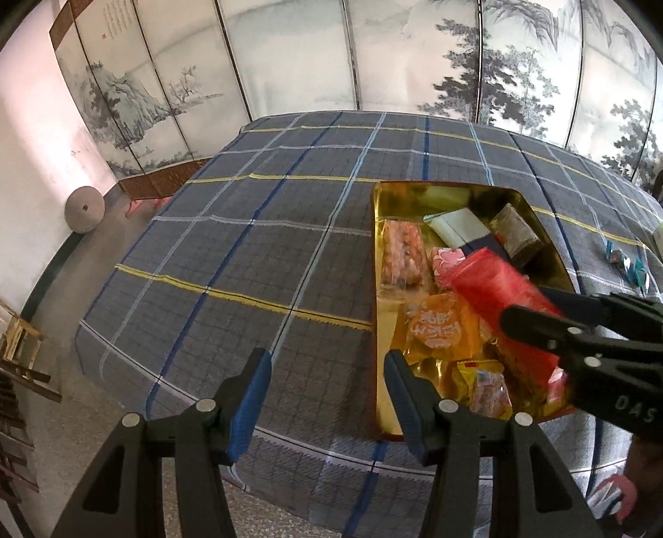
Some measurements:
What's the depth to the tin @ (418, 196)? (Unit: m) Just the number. 0.28
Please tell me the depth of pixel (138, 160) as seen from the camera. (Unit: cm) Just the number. 142
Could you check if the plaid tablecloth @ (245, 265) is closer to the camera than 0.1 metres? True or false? false
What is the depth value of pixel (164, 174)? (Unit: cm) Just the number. 149
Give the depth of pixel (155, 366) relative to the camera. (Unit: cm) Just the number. 22
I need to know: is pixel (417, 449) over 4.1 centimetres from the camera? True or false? true
